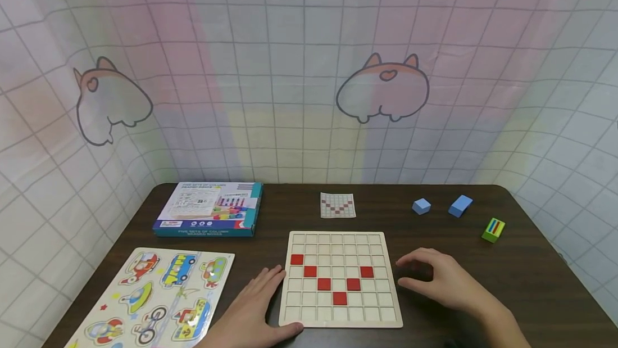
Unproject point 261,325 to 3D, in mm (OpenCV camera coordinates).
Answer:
(-76, 271, 467)

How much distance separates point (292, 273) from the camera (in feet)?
1.945

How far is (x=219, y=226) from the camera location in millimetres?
667

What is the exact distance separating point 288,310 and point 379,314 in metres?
0.168

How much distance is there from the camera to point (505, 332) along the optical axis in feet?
1.303

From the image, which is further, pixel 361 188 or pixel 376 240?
pixel 361 188

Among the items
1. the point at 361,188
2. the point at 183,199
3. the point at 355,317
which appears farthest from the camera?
the point at 361,188

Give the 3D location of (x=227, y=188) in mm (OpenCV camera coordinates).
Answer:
(-219, 43, 767)

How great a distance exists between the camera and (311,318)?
0.523 m

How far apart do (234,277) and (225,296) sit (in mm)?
42

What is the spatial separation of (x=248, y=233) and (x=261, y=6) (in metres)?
0.516

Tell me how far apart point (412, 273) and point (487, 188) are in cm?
42.6

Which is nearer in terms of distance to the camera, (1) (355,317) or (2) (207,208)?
(1) (355,317)

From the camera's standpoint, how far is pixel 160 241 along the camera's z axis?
669 mm

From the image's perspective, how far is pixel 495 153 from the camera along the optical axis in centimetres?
72.0

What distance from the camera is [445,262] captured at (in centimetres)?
49.0

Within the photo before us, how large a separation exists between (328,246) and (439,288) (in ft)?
0.813

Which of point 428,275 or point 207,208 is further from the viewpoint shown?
point 207,208

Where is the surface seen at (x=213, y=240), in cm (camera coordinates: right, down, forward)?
(-22.2, 17.2, 67.1)

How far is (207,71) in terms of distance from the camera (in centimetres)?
59.3

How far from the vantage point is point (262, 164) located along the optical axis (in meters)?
0.782

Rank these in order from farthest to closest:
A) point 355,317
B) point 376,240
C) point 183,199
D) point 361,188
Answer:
point 361,188, point 183,199, point 376,240, point 355,317

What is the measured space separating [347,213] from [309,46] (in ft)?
1.473
